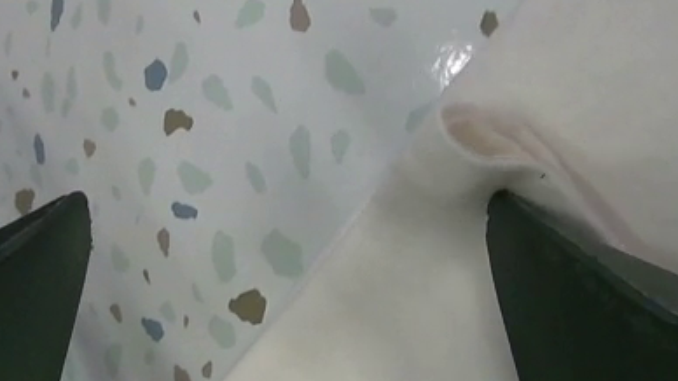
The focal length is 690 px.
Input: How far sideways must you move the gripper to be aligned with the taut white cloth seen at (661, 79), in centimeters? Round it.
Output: Right: 8 centimetres.
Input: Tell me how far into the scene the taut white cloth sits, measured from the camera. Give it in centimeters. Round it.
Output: 14 centimetres.
